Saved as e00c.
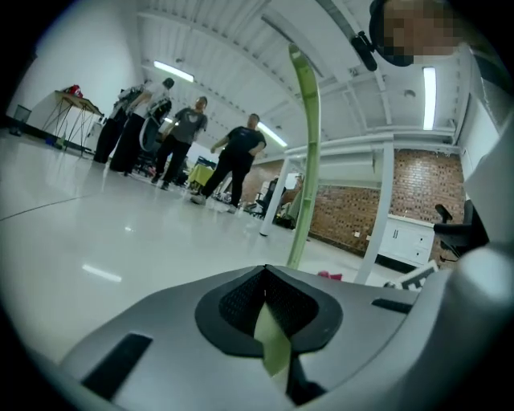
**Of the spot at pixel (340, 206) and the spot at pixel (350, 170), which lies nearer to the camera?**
The spot at pixel (350, 170).

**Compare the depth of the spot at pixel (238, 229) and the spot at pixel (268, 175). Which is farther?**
The spot at pixel (268, 175).

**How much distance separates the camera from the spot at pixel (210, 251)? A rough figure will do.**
0.38 meters.

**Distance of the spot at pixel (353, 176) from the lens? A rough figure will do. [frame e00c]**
0.80 meters.

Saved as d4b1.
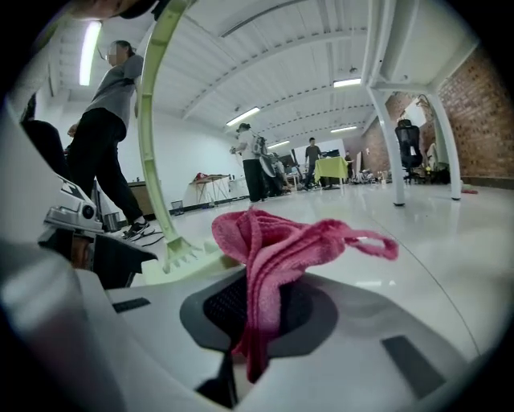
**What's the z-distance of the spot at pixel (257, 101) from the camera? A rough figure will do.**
2.92 meters.

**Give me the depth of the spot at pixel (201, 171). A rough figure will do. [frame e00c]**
2.56 meters.

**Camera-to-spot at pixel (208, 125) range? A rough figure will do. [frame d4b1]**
3.55 meters.

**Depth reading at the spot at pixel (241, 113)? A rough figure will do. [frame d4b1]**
3.36 meters.

